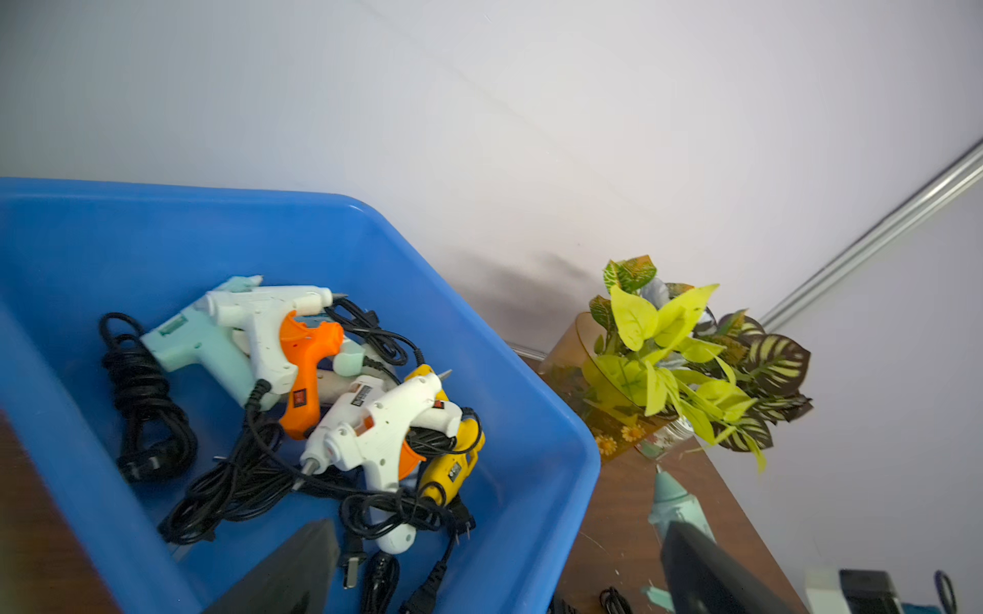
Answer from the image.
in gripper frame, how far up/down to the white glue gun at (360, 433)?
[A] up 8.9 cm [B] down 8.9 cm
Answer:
[B]
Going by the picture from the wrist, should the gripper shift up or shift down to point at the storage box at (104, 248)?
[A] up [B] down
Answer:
[A]
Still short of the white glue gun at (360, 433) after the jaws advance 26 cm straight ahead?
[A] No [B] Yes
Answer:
[A]
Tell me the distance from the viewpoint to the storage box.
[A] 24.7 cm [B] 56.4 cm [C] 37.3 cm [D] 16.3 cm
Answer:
[A]
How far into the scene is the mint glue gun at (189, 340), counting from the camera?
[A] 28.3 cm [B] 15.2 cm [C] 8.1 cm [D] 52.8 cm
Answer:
[A]
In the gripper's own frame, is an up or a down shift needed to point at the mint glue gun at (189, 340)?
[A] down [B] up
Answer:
[A]
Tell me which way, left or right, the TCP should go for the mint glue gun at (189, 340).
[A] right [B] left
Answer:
[B]
